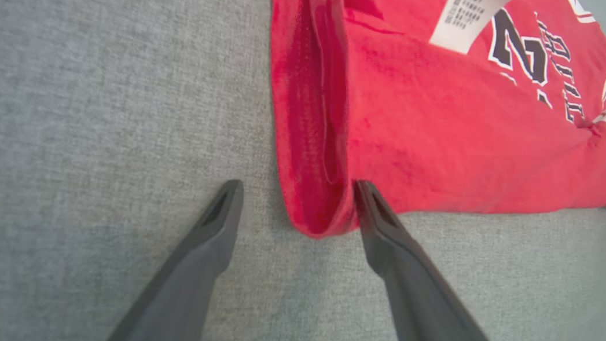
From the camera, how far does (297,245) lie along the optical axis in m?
0.104

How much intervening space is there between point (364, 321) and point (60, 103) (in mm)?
131

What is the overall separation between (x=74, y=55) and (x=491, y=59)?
20.8 cm

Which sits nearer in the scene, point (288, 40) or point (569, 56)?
point (288, 40)

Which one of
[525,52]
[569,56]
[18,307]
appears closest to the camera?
[18,307]

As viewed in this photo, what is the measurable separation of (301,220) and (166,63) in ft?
0.225

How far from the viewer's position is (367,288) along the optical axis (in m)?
0.119

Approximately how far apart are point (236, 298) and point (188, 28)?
91 millimetres

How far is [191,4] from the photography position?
0.093 metres

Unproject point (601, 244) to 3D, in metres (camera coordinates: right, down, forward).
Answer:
(0.267, 0.066, 0.250)

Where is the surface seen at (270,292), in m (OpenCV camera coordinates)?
(-0.012, 0.043, 0.098)

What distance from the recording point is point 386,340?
124mm

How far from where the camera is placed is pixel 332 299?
0.363 feet

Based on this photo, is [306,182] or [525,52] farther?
[525,52]

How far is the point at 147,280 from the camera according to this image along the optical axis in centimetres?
8.0

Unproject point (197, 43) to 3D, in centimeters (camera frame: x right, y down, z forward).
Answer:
(-3.5, -4.2, 9.3)

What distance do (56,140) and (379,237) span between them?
0.303 feet

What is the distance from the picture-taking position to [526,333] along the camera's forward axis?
17.8cm

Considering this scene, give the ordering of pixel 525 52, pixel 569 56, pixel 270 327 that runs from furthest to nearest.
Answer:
pixel 569 56
pixel 525 52
pixel 270 327

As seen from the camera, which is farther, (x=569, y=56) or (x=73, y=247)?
(x=569, y=56)

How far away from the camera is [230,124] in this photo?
0.095 metres

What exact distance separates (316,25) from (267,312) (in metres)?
0.109

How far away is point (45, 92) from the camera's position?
2.80 inches
